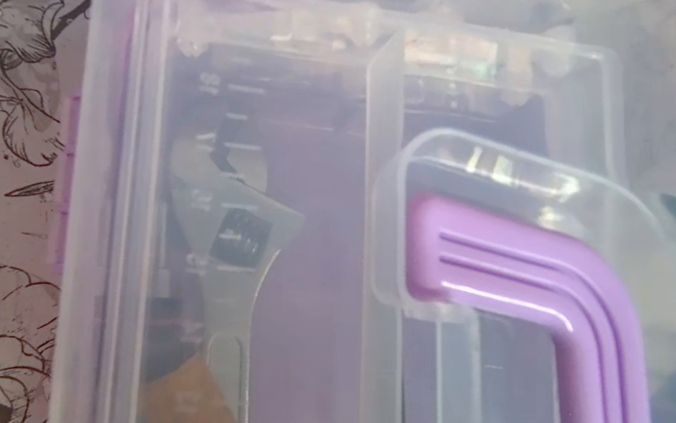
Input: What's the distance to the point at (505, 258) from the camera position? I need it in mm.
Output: Roughly 102 mm
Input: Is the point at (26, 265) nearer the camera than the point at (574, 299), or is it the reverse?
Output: The point at (574, 299)
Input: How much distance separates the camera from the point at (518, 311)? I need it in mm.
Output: Roughly 104 mm
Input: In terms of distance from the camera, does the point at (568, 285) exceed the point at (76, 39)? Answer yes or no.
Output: No
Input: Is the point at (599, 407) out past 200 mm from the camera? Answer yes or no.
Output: No
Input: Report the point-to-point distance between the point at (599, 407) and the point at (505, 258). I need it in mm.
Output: Roughly 33 mm
